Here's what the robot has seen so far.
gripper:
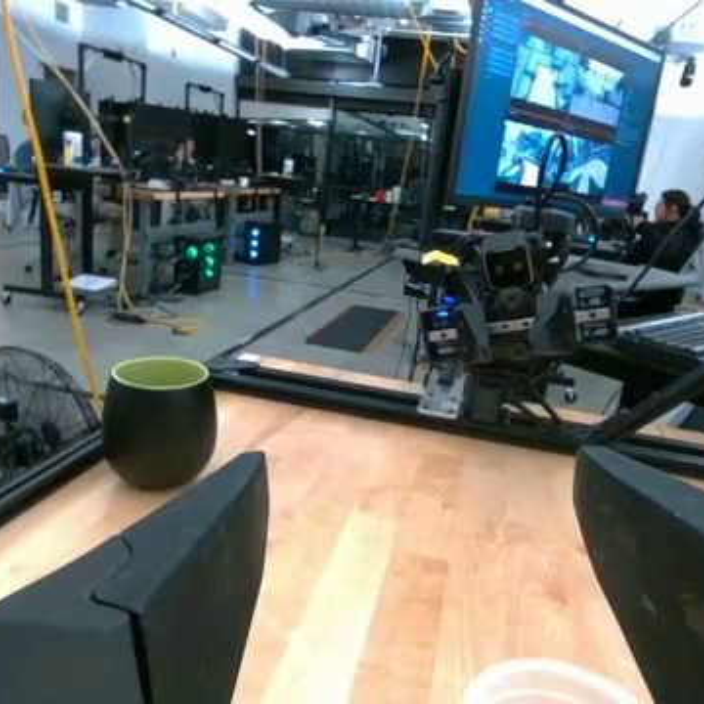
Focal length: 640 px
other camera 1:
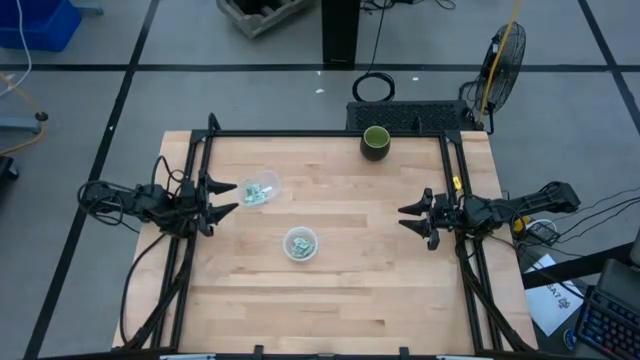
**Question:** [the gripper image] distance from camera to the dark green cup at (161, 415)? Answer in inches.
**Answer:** 21.1 inches

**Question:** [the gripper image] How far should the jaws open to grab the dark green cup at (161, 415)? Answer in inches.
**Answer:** 3.8 inches

